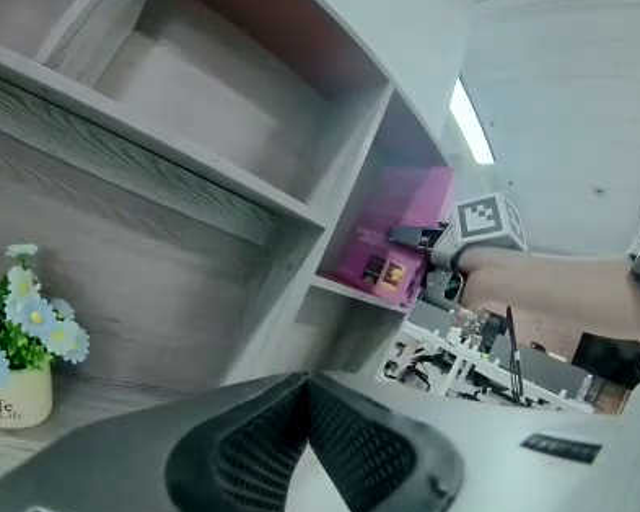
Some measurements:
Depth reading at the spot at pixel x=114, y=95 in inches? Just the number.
8.1

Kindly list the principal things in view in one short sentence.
The view includes a shelving unit, potted flowers, a pink box-like object, a person's arm, a marker cube, a dark gripper and a ceiling light.

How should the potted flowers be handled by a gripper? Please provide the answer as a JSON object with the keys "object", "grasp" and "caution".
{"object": "potted flowers", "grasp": "Hold the pot around its sides and keep it upright.", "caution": "Avoid squeezing or pulling the petals and leaves."}

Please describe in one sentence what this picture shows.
A dark gripper is in the foreground before a light wood-grain shelving unit, while a hand wearing or holding a device with a marker cube reaches toward a pink box-like object in one compartment, and potted flowers stand at the left.

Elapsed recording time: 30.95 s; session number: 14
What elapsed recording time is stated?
30.95 s

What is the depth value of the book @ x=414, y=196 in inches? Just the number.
16.2

